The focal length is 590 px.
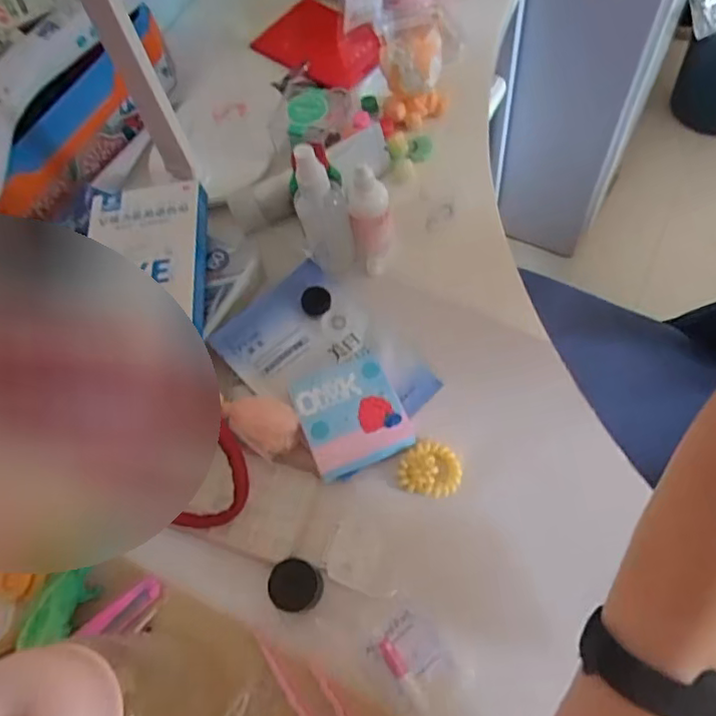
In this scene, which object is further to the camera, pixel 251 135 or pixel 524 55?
pixel 524 55

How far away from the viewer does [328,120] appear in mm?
579

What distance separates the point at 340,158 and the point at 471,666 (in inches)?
16.46

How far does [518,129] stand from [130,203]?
81.3cm

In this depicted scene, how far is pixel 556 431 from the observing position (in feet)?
1.455

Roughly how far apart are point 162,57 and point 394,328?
40.2 cm

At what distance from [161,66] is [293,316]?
1.132ft

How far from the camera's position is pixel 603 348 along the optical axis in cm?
98.1

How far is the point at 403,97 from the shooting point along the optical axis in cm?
56.2

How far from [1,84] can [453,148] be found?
1.347ft

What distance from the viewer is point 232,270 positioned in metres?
0.506

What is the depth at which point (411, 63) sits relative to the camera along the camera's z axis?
0.532m

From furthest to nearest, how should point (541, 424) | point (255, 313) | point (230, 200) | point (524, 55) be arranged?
1. point (524, 55)
2. point (230, 200)
3. point (255, 313)
4. point (541, 424)

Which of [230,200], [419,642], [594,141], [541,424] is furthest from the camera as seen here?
[594,141]

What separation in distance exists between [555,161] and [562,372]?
2.864 feet

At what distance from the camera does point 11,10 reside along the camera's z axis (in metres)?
0.584

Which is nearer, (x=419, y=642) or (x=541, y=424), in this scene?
(x=419, y=642)

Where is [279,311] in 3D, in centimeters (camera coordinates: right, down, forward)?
(-6.5, -3.9, 49.8)

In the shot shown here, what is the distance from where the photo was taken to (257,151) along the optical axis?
22.51 inches

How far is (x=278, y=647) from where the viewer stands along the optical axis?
0.411 metres

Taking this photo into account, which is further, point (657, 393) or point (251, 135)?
point (657, 393)

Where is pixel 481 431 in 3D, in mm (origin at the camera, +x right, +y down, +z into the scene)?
(96, 57, 453)

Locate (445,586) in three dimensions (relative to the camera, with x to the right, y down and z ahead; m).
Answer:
(0.061, 0.158, 0.412)
